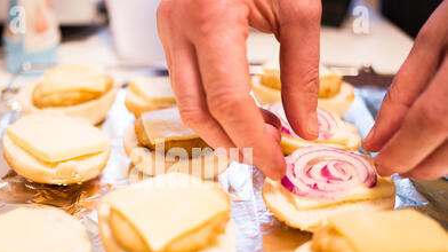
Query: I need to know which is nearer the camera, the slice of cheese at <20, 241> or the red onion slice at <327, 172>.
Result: The slice of cheese
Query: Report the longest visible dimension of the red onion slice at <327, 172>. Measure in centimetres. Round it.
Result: Around 7 centimetres
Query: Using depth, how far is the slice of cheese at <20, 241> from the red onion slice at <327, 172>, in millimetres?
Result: Around 255 millimetres
